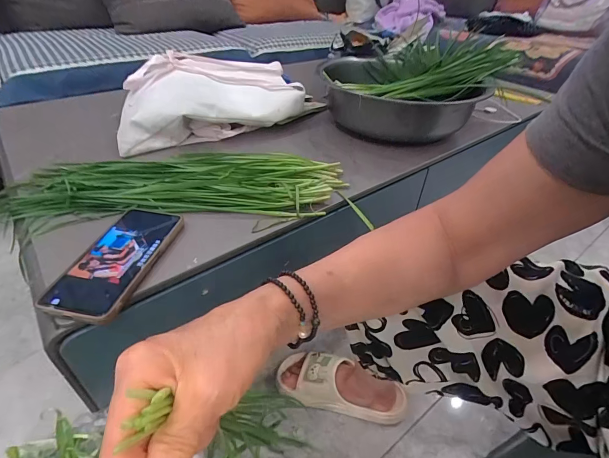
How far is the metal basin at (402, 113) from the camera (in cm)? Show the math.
Endpoints: (319, 73), (472, 112)
Actual span ≈ 33.0 cm
Span in the image = √((472 - 319)² + (112 - 73)²) = 158 px
Focal length ≈ 340 px
Distance = focal length · actual span / span in the image = 340 · 33.0 / 158 = 71.0 cm
